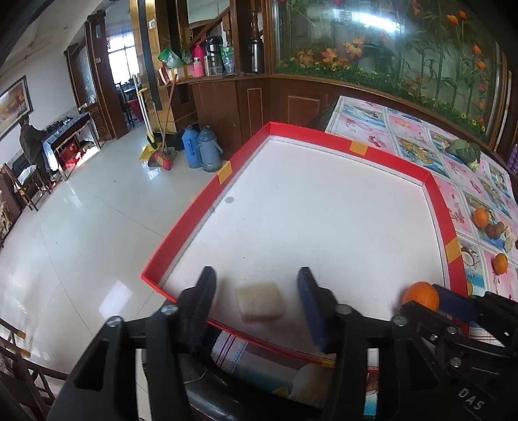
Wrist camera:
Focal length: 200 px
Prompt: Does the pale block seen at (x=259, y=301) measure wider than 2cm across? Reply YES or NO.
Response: YES.

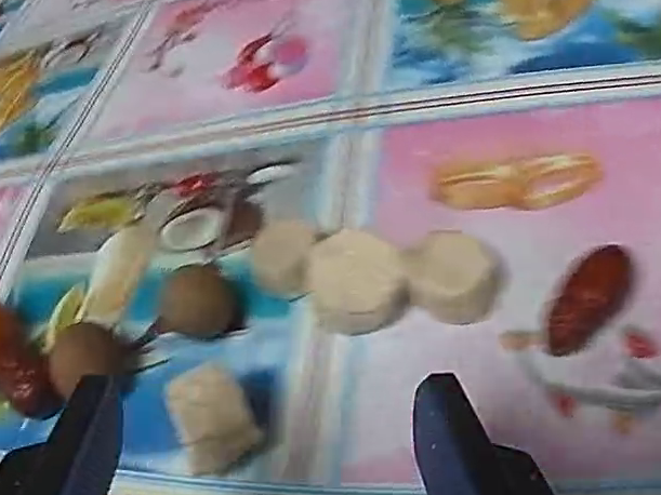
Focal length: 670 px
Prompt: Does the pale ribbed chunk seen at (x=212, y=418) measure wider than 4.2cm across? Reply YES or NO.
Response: NO.

